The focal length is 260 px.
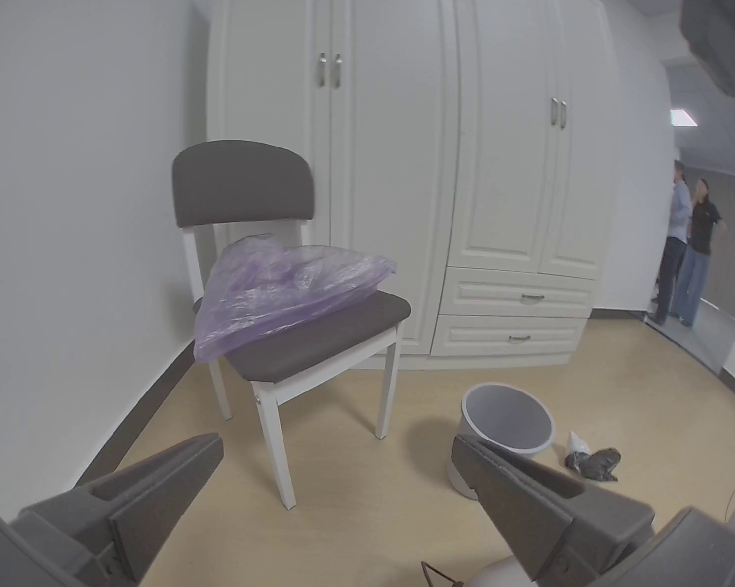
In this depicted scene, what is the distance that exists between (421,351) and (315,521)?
70.7cm

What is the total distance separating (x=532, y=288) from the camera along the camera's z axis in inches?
37.12

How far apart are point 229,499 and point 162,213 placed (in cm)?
95.9

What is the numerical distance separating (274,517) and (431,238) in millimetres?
911

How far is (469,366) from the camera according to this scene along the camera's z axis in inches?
41.79

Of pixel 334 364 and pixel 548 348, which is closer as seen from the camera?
pixel 334 364

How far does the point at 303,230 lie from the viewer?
0.748m

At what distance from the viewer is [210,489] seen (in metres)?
0.463

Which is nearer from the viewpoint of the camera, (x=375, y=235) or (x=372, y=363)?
(x=375, y=235)

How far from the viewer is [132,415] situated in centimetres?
53.6

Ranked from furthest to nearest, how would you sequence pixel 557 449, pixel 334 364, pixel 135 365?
pixel 557 449
pixel 135 365
pixel 334 364

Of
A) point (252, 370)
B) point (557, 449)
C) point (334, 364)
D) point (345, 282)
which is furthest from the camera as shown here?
point (557, 449)

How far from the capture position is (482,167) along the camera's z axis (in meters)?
0.775

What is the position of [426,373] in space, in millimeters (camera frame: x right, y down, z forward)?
(252, 331, 1034)

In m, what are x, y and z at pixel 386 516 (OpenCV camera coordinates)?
(0.059, 0.519, 0.475)

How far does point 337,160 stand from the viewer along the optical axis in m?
0.736

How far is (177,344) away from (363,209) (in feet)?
2.868

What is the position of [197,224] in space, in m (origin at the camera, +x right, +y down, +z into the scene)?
(-0.387, -0.166, 0.507)

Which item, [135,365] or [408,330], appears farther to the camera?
[408,330]

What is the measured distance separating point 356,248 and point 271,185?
33.6 cm

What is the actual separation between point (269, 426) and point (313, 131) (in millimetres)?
782

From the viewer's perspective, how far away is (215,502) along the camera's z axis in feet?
1.427

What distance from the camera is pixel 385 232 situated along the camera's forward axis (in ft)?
2.719
